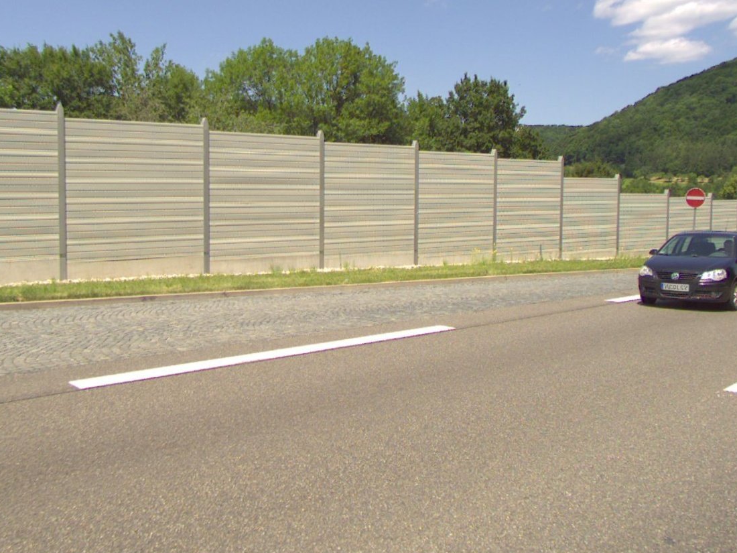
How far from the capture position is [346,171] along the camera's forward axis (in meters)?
21.1

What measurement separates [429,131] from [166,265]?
159 ft

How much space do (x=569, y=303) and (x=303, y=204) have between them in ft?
30.2

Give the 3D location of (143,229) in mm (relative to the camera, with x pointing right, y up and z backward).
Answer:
(-5954, 1175, -16923)

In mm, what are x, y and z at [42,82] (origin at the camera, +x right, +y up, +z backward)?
(-20869, 11950, -39527)

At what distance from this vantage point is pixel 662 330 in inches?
417

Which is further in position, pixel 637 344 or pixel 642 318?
pixel 642 318

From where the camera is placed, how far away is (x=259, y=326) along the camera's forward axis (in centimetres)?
979

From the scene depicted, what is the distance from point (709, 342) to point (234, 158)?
12.7 metres

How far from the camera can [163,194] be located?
17206mm

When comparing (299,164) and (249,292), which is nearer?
(249,292)

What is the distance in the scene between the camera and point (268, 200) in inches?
760

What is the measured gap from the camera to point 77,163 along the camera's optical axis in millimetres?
15673

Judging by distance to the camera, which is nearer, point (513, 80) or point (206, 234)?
point (206, 234)

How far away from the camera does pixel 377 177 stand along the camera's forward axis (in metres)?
21.9

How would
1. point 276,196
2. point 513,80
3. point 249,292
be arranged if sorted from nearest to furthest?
point 249,292
point 276,196
point 513,80

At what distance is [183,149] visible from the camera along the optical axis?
17455mm

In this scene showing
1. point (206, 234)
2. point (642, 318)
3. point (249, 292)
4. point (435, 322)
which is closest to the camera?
point (435, 322)

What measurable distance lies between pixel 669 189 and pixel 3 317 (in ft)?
102

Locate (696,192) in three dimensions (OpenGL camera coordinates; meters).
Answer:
(12.68, 3.27, -28.26)

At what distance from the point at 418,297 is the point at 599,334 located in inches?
180

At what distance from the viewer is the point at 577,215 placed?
2886 cm

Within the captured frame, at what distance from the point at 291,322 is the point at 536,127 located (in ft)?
205
